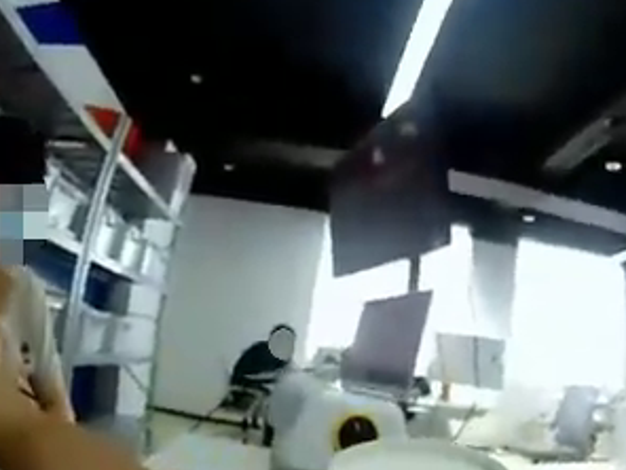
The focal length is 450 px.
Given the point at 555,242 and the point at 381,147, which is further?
the point at 555,242

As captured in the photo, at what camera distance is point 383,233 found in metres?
1.021

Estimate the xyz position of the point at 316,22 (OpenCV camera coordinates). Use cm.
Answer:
(-3.7, -133.3, 260.9)

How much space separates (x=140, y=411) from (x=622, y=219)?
5186mm

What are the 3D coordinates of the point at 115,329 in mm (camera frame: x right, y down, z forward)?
(-1349, 574, 2763)

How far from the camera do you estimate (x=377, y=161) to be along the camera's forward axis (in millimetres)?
1085

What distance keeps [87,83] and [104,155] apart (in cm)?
106.9

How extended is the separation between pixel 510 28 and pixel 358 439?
2748mm

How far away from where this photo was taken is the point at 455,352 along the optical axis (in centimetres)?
431.9

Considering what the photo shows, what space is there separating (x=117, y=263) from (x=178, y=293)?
2.306 metres

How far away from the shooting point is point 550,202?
4.112 metres

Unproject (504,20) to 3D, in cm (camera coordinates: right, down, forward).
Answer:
(104.5, -131.1, 227.1)

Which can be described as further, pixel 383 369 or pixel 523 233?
pixel 523 233

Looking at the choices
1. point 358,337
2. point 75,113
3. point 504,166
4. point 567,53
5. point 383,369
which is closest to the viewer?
point 383,369

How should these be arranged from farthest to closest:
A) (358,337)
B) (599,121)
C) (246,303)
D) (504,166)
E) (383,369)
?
1. (246,303)
2. (504,166)
3. (599,121)
4. (358,337)
5. (383,369)

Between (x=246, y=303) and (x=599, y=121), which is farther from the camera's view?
(x=246, y=303)

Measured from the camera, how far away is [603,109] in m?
2.685

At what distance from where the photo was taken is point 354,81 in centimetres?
312.5

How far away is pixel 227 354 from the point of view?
4621 millimetres

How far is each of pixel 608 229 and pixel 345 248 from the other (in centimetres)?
474.7

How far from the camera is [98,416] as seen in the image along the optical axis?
3.103m

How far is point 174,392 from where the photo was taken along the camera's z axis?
4.478 metres

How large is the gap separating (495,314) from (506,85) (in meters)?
2.813
